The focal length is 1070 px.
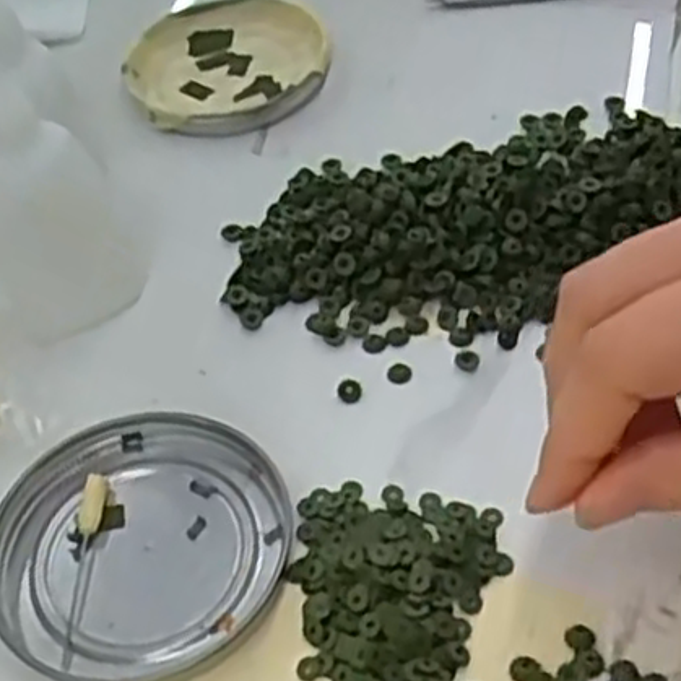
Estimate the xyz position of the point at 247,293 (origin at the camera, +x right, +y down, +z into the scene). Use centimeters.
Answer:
(-3.0, -1.5, 34.2)

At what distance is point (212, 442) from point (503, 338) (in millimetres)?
92

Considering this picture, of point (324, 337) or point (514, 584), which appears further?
point (324, 337)

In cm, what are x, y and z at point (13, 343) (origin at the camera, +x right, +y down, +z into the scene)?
(-10.3, 0.1, 33.8)

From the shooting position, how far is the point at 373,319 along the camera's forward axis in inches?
13.04

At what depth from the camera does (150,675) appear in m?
0.260

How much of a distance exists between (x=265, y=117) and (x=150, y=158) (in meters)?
0.046

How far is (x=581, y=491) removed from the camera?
239 mm

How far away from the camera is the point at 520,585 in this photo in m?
0.268

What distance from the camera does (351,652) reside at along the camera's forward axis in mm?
257

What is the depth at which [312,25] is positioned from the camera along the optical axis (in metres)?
0.432

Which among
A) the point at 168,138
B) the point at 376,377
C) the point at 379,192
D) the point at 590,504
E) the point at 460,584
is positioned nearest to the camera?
the point at 590,504

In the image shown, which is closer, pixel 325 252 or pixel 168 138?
pixel 325 252

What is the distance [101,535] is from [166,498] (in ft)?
0.066

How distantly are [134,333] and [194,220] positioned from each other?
5.4 cm

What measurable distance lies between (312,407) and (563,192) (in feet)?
0.358

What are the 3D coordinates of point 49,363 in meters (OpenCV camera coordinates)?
(-0.090, 0.007, 0.333)

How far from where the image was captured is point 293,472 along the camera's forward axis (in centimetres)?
29.8

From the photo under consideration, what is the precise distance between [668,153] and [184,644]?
22.2 centimetres

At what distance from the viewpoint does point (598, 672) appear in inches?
9.88

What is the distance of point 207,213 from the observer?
1.229ft

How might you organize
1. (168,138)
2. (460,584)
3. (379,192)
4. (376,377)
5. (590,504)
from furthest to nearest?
(168,138)
(379,192)
(376,377)
(460,584)
(590,504)

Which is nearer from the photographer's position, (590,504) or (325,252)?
(590,504)
